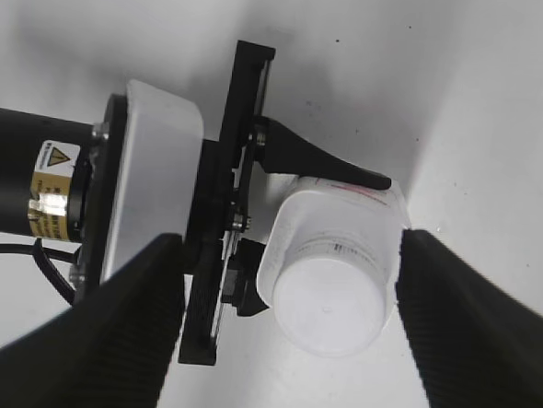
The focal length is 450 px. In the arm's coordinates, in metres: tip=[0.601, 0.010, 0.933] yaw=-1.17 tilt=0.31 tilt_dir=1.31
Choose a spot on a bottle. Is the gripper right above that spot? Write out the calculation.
Bottle: pixel (345, 219)
Where the gripper would land: (326, 200)
Gap right in the picture ≈ 0.008 m
Gap up in the picture ≈ -0.006 m
Picture right, in the arm's axes = (cos(yaw), sin(yaw)) = (cos(-1.17), sin(-1.17)) = (0.390, -0.921)
Picture up, in the arm's axes = (-sin(yaw), cos(yaw)) = (0.921, 0.390)
Move = gap right · picture right + gap up · picture up = 0.008 · (0.390, -0.921) + (-0.006) · (0.921, 0.390) = (-0.002, -0.010) m
Goal = tip + move = (0.601, 0.010) + (-0.002, -0.010) = (0.599, 0.000) m
Distance to move = √((-0.002)² + (-0.010)²) = 0.010 m
Lined up (within 0.02 m)? 0.010 < 0.02, so yes
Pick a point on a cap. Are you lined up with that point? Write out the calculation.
Cap: pixel (329, 304)
Where the gripper would land: (326, 200)
Gap right in the picture ≈ 0.007 m
Gap up in the picture ≈ -0.026 m
Picture right, in the arm's axes = (cos(yaw), sin(yaw)) = (cos(-1.17), sin(-1.17)) = (0.390, -0.921)
Picture up, in the arm's axes = (-sin(yaw), cos(yaw)) = (0.921, 0.390)
Move = gap right · picture right + gap up · picture up = 0.007 · (0.390, -0.921) + (-0.026) · (0.921, 0.390) = (-0.021, -0.017) m
Goal = tip + move = (0.601, 0.010) + (-0.021, -0.017) = (0.580, -0.007) m
Distance to move = √((-0.021)² + (-0.017)²) = 0.027 m
Lined up (within 0.02 m)? 0.027 ≥ 0.02, so no
